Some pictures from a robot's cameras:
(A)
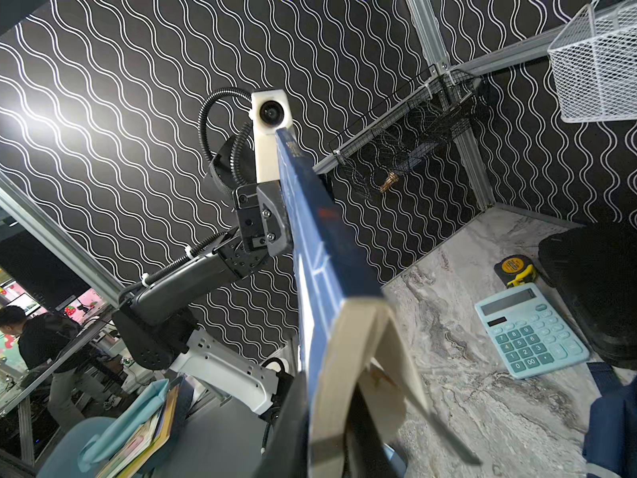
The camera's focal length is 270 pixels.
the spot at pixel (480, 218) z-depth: 31.9 inches
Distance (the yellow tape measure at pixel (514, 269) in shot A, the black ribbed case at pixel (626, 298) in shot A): 7.5 inches
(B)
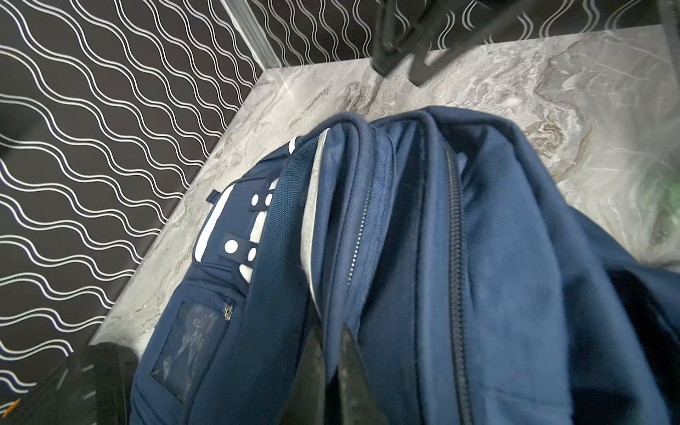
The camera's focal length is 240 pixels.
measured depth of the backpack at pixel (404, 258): 3.9 inches
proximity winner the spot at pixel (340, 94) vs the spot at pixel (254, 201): The spot at pixel (254, 201)
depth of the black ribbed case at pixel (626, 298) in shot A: 15.4 inches
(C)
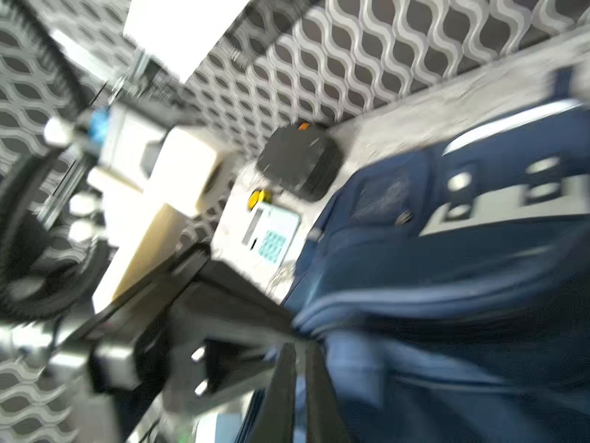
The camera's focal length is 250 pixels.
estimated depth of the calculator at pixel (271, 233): 23.8 inches
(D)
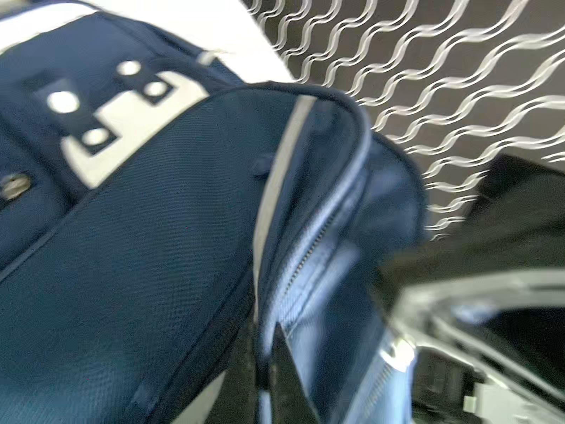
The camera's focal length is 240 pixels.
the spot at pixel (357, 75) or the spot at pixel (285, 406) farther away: The spot at pixel (357, 75)
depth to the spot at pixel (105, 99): 8.1 inches
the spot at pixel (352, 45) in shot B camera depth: 21.6 inches
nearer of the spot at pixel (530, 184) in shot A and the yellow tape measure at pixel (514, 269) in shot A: The yellow tape measure at pixel (514, 269) in shot A
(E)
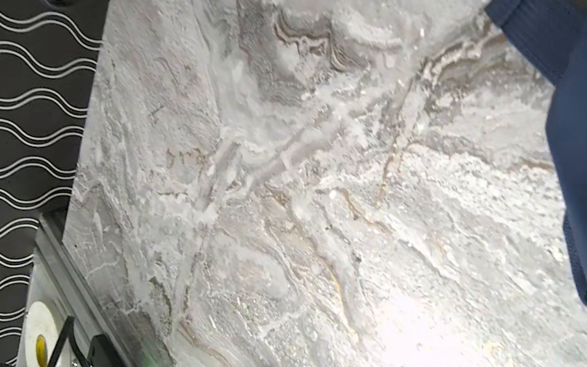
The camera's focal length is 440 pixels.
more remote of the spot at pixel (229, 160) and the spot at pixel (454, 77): The spot at pixel (229, 160)
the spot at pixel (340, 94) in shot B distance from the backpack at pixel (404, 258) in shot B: 17.3 inches
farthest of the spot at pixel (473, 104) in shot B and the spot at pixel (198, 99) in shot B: The spot at pixel (198, 99) in shot B
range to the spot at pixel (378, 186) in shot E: 9.7 inches
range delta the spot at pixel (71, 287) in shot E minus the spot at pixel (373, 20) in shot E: 10.9 inches
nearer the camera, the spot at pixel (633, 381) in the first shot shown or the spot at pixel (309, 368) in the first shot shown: The spot at pixel (309, 368) in the first shot shown
